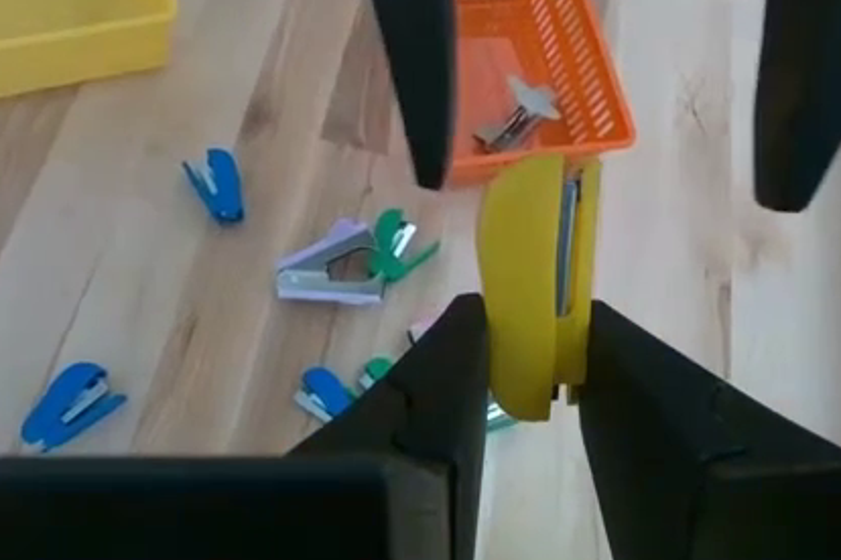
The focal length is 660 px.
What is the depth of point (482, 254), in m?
0.095
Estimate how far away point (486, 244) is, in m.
0.094
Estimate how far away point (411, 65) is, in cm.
9.0
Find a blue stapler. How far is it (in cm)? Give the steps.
Pixel: (78, 400)
Opposite edges: (51, 386), (82, 431)
Span in the image = √((82 − 51)² + (431 − 386)²) = 55 px
True span ≈ 2.4 cm
Depth = focal length × true span ÷ span in the image = 660 × 2.4 ÷ 55 = 28.8 cm
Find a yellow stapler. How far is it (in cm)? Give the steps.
Pixel: (543, 195)
Opposite edges: (523, 419), (542, 156)
Span in the image = √((542 − 523)² + (419 − 156)²) = 264 px
True span ≈ 3.8 cm
Depth = focal length × true span ÷ span in the image = 660 × 3.8 ÷ 264 = 9.5 cm
